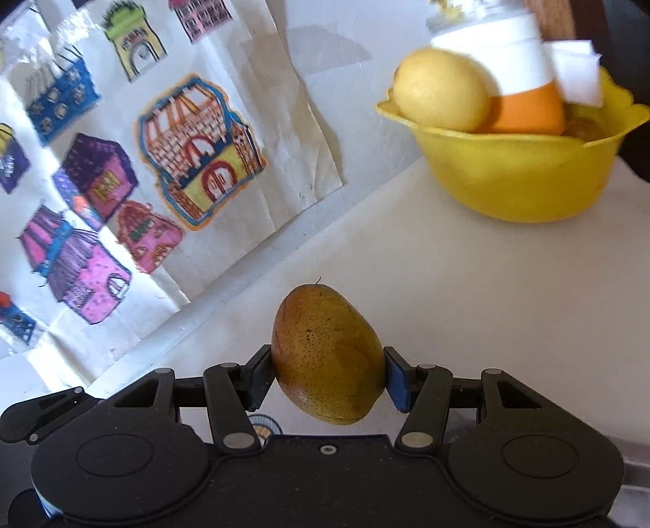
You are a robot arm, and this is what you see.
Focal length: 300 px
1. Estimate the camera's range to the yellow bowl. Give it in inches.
Approximately 5.8 in
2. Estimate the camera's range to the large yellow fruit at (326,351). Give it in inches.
Approximately 4.3 in
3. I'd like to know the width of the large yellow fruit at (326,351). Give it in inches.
Approximately 2.2 in
